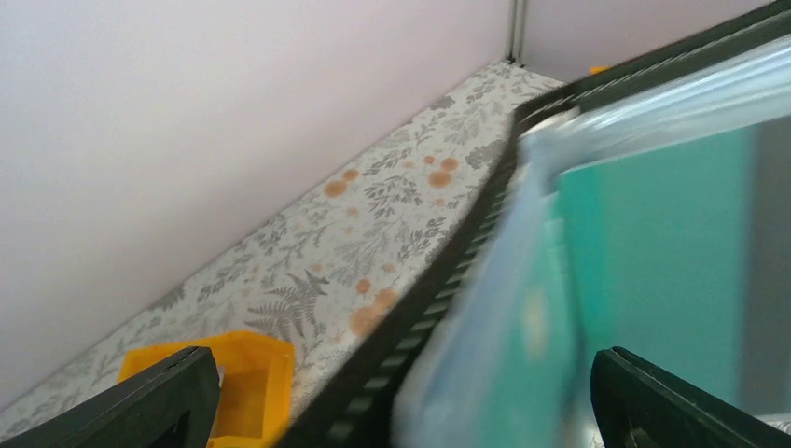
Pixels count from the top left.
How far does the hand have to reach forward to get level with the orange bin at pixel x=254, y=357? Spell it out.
Thirty centimetres
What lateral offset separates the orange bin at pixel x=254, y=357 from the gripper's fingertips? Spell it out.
Eighteen centimetres to the left
